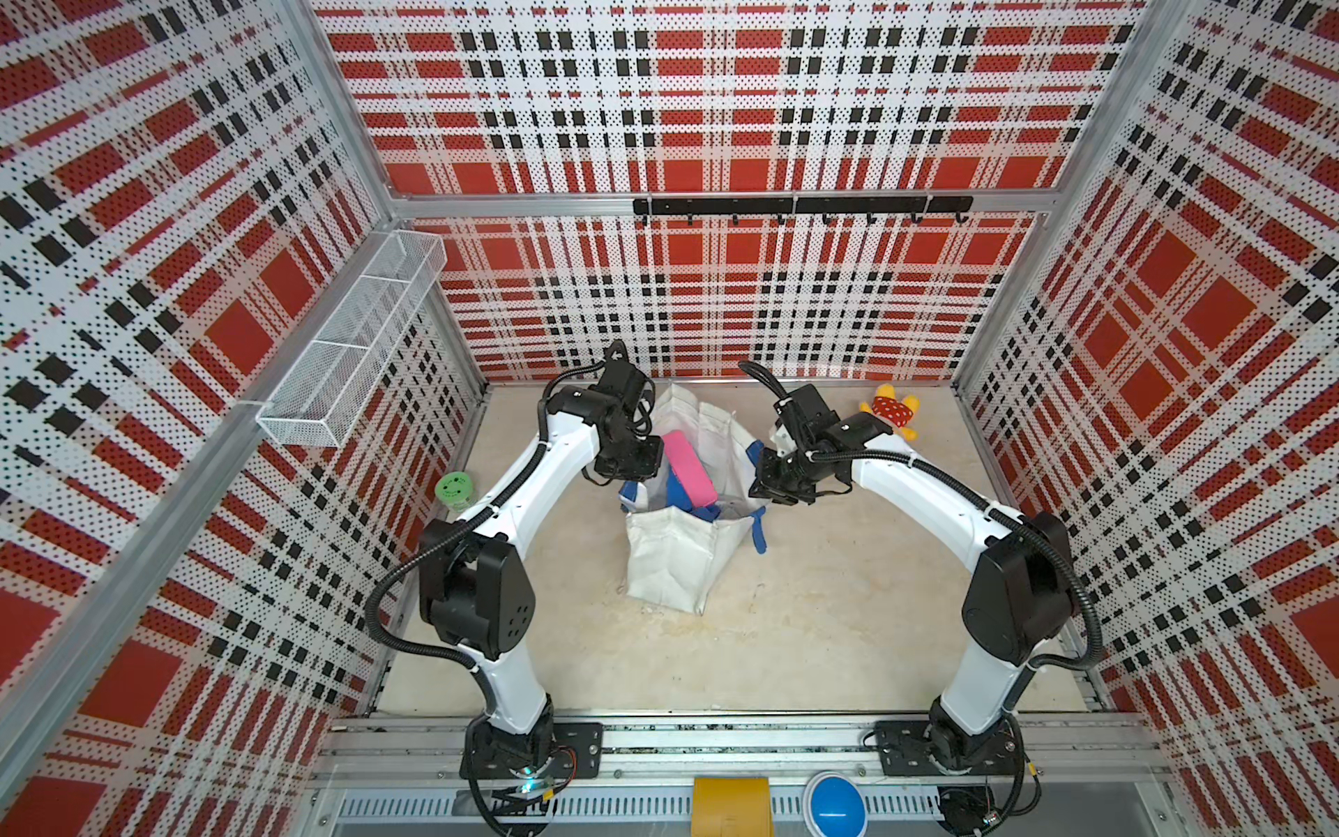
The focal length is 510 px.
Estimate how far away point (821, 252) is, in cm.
101.9
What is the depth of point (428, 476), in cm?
106.6
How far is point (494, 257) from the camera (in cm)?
101.4
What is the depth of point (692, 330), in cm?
117.9
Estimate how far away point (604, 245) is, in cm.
100.1
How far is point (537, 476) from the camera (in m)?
0.53
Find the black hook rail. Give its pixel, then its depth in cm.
(814, 209), 92.6 cm
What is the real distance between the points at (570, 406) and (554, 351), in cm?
65.5
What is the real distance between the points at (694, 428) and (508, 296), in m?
0.51
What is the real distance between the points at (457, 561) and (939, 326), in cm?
108.5
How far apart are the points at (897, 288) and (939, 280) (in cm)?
8.1
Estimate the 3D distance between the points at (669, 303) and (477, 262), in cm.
39.4
